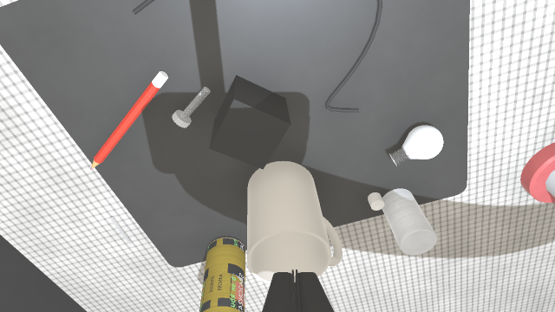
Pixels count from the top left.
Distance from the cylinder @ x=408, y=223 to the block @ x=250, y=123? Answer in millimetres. about 223 millimeters
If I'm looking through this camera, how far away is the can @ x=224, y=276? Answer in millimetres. about 418 millimeters
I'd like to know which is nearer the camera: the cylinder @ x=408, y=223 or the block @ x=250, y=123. the block
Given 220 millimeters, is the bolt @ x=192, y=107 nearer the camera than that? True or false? false
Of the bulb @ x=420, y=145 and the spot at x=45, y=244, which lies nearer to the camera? the bulb @ x=420, y=145
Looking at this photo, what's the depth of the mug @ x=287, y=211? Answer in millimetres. about 339 millimeters
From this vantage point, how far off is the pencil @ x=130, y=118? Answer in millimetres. about 356 millimeters
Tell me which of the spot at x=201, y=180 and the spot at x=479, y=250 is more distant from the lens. the spot at x=479, y=250
